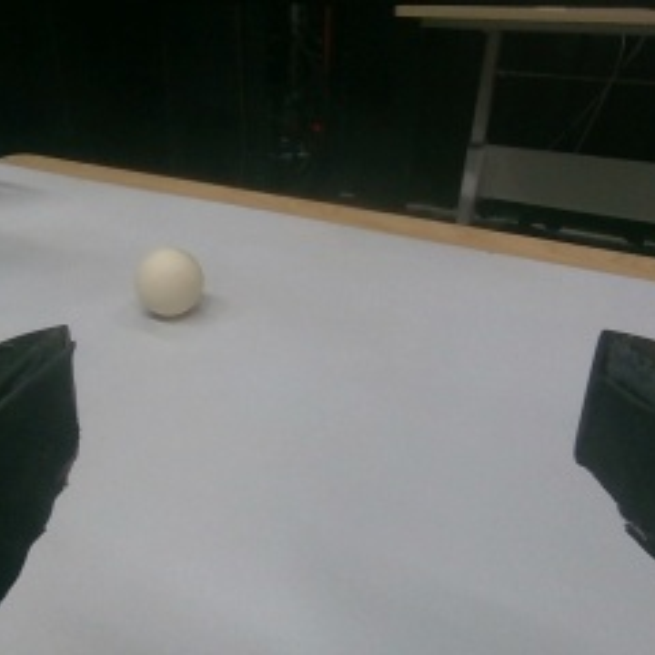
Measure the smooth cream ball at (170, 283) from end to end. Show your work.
True size ≈ 3.7 cm
Endpoints: (170, 249), (170, 315)
Size in the image = 315 - 249 = 66 px
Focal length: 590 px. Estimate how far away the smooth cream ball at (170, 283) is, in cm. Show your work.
Distance = focal length × true size / size in the image = 590 × 3.7 / 66 = 33.1 cm
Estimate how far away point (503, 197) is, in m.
1.68
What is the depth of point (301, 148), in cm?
214.6
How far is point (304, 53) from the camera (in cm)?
199.1
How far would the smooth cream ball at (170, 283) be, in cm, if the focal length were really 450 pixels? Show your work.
Distance = focal length × true size / size in the image = 450 × 3.7 / 66 = 25.2 cm
